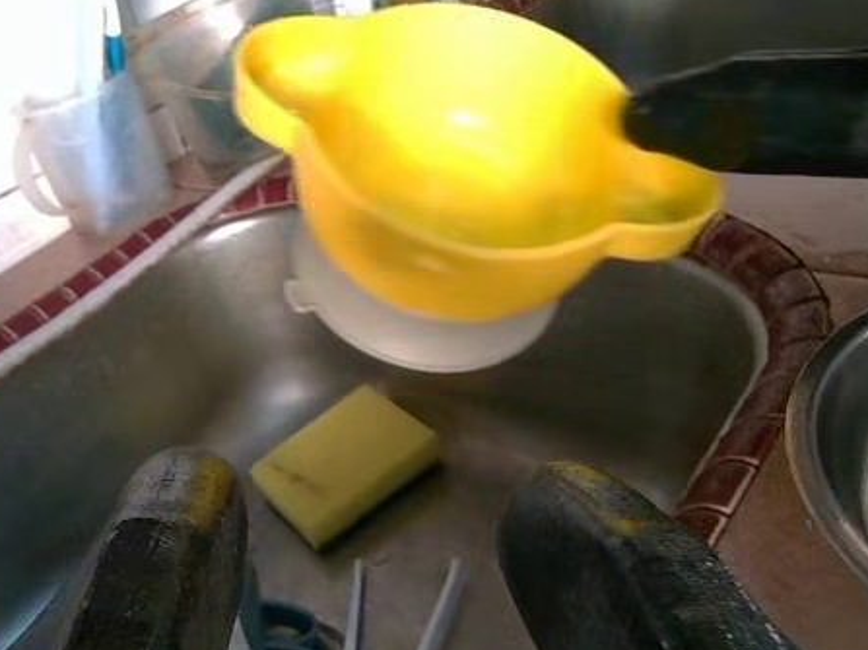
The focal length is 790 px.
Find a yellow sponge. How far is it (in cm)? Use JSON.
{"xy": [364, 447], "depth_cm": 46.6}
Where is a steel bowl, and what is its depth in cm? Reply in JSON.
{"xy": [861, 425], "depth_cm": 18.5}
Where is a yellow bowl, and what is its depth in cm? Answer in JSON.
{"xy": [467, 169], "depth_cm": 25.6}
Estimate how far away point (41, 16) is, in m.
0.452
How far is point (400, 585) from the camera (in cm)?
41.9
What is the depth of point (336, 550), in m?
0.446
